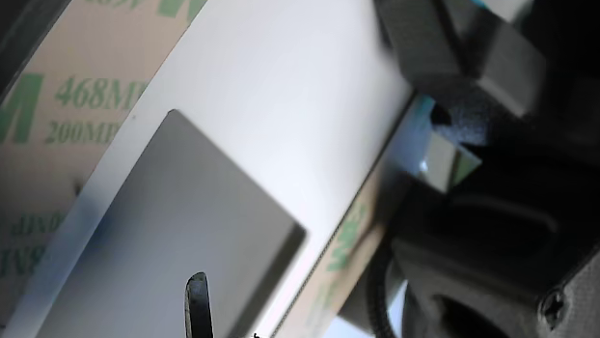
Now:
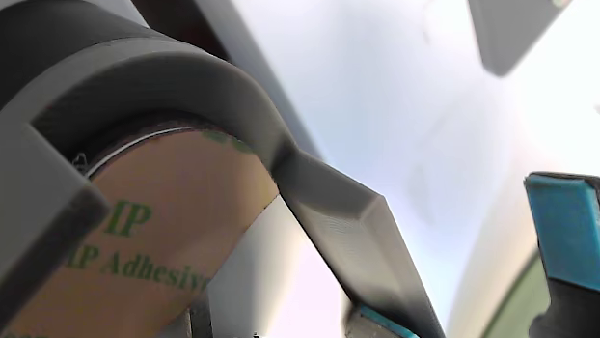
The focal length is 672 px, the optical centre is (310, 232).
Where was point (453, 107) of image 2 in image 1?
out of view
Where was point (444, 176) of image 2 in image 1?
out of view
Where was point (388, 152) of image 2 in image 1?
out of view
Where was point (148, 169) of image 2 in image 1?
out of view
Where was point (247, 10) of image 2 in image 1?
out of view
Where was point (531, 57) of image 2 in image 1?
out of view
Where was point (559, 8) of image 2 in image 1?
out of view
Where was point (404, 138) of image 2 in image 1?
out of view
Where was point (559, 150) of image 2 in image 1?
out of view
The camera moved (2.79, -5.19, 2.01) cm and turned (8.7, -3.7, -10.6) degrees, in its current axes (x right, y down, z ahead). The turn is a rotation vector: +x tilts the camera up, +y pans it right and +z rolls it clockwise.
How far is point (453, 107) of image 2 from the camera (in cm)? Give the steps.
In image 1: out of view, so can't triangulate
Depth by eye ≈ 32.6 cm
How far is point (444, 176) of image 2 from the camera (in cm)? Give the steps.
In image 1: out of view, so can't triangulate
Depth by eye ≈ 35.1 cm
